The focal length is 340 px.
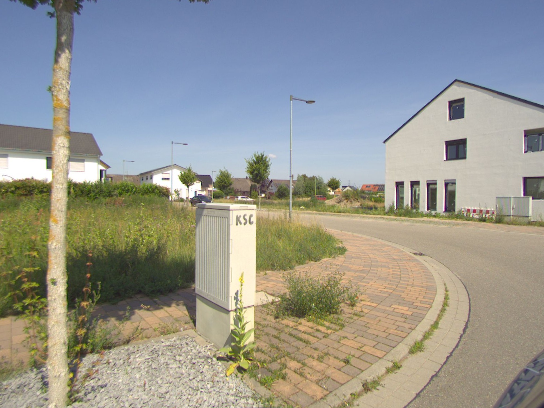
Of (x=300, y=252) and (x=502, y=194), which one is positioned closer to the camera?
(x=300, y=252)

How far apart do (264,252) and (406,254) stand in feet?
15.2

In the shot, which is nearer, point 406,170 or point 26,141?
point 406,170

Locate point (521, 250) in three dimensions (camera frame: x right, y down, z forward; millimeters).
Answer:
(7317, 1317, 10117)

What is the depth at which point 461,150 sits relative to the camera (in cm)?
2453

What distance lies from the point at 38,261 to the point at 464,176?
2563 centimetres

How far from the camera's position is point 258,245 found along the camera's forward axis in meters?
8.34

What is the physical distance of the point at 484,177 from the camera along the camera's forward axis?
75.5 feet

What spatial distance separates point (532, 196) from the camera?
21003mm

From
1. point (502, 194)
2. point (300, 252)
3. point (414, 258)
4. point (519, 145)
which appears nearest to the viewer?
point (300, 252)

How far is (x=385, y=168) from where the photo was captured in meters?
29.2

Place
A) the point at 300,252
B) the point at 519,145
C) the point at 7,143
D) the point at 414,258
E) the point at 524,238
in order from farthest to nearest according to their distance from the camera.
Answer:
1. the point at 7,143
2. the point at 519,145
3. the point at 524,238
4. the point at 414,258
5. the point at 300,252

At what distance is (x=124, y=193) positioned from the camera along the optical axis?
29.4m

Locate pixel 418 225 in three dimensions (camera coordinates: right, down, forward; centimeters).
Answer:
(748, 106, 1742)

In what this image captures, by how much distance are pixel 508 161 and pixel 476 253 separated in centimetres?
1549

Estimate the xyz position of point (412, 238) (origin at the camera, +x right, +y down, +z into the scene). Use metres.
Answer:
(5.42, 1.26, 13.21)

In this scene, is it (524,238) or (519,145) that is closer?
(524,238)

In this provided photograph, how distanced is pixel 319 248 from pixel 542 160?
62.1 feet

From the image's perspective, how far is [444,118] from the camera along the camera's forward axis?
82.6 ft

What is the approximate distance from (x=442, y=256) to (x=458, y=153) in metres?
18.2

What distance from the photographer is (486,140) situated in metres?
22.9

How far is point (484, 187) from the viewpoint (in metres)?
23.0

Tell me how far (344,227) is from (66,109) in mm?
15950
